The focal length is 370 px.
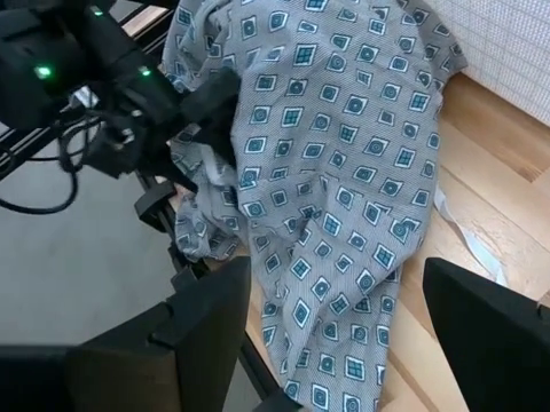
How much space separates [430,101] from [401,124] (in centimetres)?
3.5

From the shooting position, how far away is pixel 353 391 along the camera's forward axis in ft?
1.04

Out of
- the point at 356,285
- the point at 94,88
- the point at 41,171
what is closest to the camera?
the point at 356,285

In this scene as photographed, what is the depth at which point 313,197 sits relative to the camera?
1.172 ft

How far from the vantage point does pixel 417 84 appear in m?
0.33

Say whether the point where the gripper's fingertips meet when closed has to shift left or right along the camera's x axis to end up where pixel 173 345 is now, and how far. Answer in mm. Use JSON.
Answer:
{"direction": "left", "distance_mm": 35}

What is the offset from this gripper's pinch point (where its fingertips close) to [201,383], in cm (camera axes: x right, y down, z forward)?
(-3.3, 1.5, -3.6)

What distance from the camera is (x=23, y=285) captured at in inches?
69.71

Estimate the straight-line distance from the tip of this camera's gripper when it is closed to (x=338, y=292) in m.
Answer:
0.22

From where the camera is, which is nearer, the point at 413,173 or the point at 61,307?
the point at 413,173

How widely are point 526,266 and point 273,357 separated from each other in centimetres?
25.0

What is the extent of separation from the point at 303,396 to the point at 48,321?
65.04 inches

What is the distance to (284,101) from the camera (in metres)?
0.33

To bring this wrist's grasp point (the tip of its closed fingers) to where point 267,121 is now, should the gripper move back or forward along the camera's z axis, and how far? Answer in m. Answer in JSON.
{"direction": "forward", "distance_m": 0.219}

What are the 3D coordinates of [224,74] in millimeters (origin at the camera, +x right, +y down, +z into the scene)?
(-43, -113, 326)

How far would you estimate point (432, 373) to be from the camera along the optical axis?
0.32 m

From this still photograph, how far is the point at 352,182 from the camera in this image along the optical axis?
0.35 metres

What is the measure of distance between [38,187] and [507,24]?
2.24m

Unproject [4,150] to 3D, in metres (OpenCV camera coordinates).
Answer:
(-0.455, -0.094, 0.660)

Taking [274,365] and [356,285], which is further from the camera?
[274,365]

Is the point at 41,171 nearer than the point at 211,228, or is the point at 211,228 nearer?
the point at 211,228

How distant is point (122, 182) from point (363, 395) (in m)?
1.74

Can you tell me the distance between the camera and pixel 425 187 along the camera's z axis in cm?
33.3

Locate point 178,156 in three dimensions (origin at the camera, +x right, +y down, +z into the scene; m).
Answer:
(-0.104, -0.054, 0.413)

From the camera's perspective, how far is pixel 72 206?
6.172 ft

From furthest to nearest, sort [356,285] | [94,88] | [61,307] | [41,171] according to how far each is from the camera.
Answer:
[41,171] > [61,307] > [94,88] > [356,285]

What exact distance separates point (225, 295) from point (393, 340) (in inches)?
11.87
